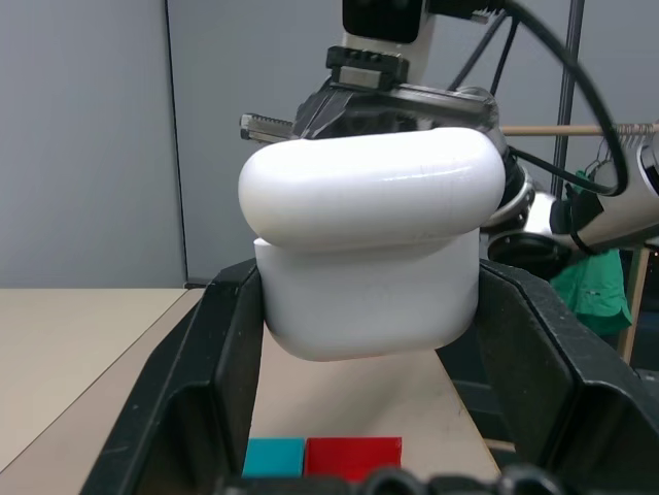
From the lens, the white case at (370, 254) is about 3.4 in away.
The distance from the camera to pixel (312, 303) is 3.5 in.
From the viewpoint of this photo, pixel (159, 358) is 2.5 in away.
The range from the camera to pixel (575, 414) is 2.4 in.
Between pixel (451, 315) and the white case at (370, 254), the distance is 0.9 in.
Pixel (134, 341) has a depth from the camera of 21.1 in.
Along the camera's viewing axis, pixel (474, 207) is 3.0 in out.
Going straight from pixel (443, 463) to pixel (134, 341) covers 16.5 in.
